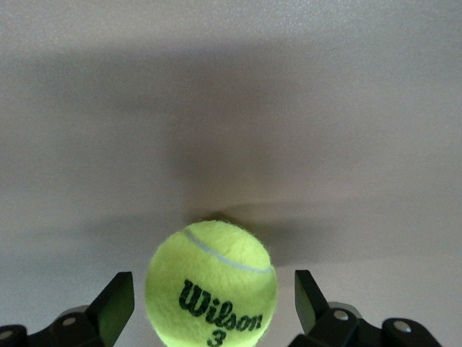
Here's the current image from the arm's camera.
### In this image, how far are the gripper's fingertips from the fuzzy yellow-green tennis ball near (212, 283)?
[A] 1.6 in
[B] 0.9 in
A

